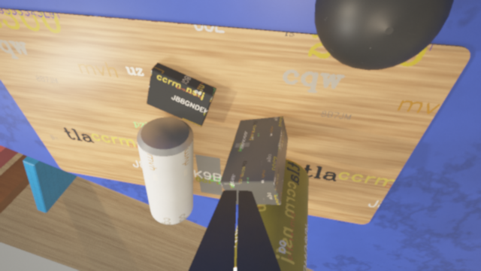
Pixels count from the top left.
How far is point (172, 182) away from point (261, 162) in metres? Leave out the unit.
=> 0.11
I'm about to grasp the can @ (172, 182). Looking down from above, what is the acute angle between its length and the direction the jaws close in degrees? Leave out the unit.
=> 84
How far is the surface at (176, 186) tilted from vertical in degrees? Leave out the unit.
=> 49
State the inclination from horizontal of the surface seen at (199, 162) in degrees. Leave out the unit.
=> 0
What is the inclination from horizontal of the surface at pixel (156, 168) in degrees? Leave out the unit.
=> 1
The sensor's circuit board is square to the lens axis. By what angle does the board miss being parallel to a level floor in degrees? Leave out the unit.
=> 44
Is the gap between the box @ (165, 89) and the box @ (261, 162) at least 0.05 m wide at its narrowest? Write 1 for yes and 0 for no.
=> 0
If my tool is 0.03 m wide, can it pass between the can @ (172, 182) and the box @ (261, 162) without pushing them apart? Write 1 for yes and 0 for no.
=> 1
